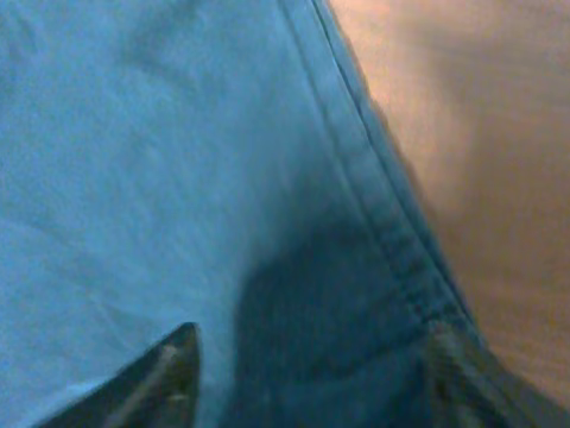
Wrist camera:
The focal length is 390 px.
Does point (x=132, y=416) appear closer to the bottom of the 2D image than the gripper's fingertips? yes
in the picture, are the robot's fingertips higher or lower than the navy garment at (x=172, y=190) lower
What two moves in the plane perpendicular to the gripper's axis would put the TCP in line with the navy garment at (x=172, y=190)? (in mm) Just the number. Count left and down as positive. [49, -21]
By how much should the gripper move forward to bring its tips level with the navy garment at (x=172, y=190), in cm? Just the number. 5.5
